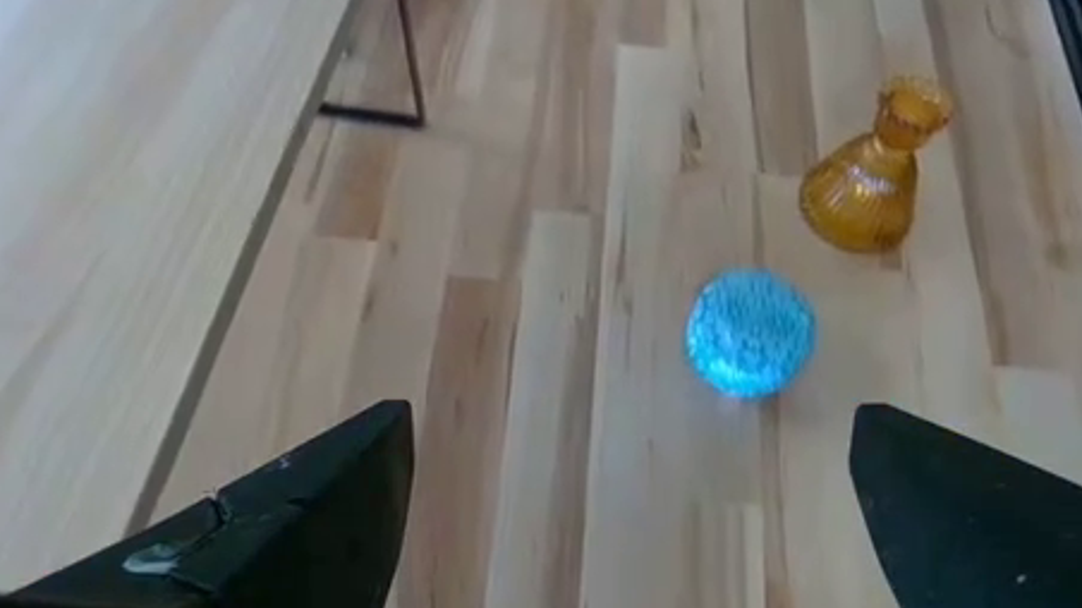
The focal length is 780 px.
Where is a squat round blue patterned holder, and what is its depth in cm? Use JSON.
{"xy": [748, 336], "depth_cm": 39.2}
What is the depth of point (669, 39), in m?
0.545
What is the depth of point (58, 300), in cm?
26.9
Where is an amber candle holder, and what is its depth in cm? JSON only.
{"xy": [860, 180], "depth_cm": 45.0}
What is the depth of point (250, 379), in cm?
41.6
